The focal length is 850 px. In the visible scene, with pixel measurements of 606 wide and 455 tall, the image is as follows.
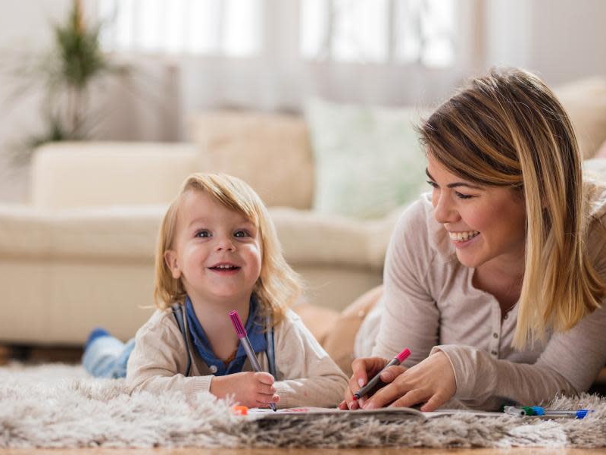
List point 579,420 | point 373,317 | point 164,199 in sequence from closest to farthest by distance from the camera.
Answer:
point 579,420 → point 373,317 → point 164,199

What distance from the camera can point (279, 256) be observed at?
155 cm

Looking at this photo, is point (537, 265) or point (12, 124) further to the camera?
point (12, 124)

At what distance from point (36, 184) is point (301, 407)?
2182mm

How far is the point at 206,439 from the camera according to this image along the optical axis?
1045 millimetres

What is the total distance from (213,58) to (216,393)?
273 centimetres

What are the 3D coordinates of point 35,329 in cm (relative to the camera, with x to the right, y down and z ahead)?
(-77, 29, 245)

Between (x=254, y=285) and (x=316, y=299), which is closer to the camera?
(x=254, y=285)

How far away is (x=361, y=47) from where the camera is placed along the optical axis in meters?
3.91

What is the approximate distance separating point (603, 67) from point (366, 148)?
1.58m

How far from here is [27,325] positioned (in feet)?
8.02

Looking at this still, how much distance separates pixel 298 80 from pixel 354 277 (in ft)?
5.19

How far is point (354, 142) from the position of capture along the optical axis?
10.1 feet

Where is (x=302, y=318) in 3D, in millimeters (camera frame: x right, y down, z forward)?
(-1, 216, 2002)

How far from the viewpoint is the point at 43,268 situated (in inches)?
95.6

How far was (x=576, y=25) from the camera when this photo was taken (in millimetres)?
3973

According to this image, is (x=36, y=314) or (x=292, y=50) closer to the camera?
(x=36, y=314)

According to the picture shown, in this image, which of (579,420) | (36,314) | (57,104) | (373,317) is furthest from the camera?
(57,104)

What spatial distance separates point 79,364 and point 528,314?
59.2 inches

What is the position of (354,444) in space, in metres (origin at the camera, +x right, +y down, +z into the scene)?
(0.06, 0.27, 1.07)

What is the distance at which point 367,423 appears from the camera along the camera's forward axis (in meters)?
1.10

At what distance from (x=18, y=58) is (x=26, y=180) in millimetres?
540

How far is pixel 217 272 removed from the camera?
1.42 m
